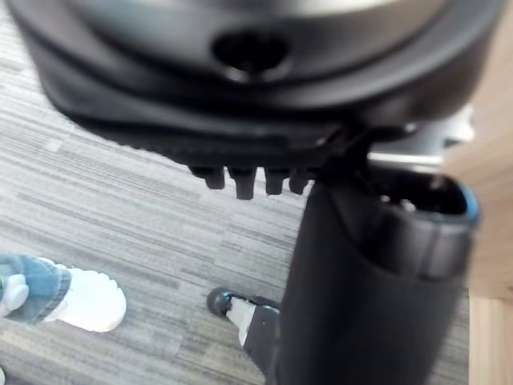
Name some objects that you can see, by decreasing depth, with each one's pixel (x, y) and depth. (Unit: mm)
- white shoe: [93, 301], 473 mm
- light wooden furniture: [486, 163], 262 mm

